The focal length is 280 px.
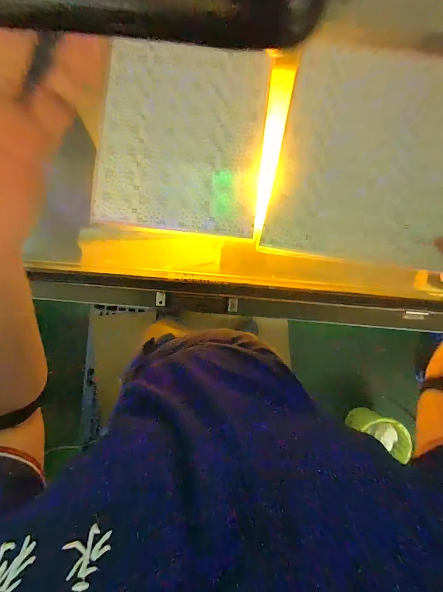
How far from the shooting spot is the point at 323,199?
61.4cm

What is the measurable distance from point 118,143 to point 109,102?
96mm

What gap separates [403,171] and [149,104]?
57.1 centimetres

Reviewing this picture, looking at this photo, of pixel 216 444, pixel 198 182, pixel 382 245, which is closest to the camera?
pixel 216 444

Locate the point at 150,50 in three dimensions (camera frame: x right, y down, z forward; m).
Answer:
(-0.160, -0.554, 0.641)

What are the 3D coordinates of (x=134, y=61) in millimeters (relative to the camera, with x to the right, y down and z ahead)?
(-199, -534, 645)

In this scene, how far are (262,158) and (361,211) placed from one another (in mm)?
245

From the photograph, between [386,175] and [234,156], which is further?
[234,156]

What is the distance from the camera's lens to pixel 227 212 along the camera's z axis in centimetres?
64.4

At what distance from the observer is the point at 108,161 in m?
0.649

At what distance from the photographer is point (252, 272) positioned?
2.149 ft

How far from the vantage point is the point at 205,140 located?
64.8 centimetres

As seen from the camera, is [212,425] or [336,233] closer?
[212,425]

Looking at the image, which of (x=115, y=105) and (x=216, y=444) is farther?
(x=115, y=105)

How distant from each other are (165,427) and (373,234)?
533 mm

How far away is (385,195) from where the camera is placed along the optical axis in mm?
575

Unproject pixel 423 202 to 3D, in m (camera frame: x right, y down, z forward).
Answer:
(0.392, -0.181, 0.551)

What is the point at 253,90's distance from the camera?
637 millimetres

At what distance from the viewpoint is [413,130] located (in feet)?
1.980

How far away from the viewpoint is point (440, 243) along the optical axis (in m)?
0.533

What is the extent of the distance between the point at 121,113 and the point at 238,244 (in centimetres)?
40.5

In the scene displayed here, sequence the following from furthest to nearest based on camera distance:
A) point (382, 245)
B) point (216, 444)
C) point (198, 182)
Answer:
point (198, 182) → point (382, 245) → point (216, 444)

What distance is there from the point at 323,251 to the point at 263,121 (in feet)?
1.083
